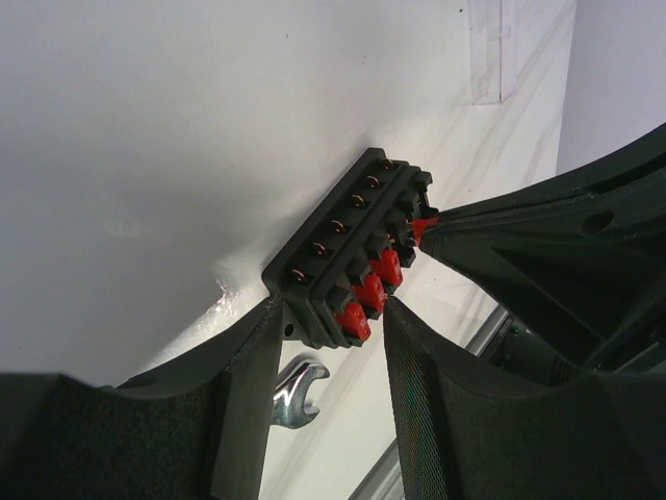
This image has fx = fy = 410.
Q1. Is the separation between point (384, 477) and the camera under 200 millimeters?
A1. no

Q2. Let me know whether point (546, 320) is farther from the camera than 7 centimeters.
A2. yes

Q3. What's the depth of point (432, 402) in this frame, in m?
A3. Approximately 0.075 meters.

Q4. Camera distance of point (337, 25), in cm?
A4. Point (337, 25) sits about 17.7 centimeters away.

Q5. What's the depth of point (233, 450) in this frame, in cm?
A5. Looks like 8.4 centimeters.

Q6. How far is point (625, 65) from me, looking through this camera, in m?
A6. That's 0.547 meters.

